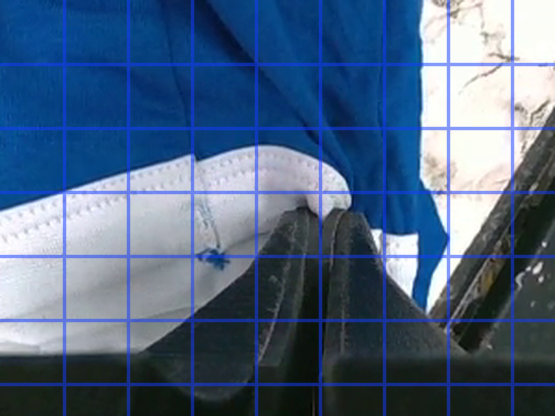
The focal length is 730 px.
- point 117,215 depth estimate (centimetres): 14
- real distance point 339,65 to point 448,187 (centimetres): 6
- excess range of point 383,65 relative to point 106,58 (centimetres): 2
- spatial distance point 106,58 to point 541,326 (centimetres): 15
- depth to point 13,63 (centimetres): 14
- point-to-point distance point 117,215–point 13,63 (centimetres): 3
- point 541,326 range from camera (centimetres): 22
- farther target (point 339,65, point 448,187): point 448,187
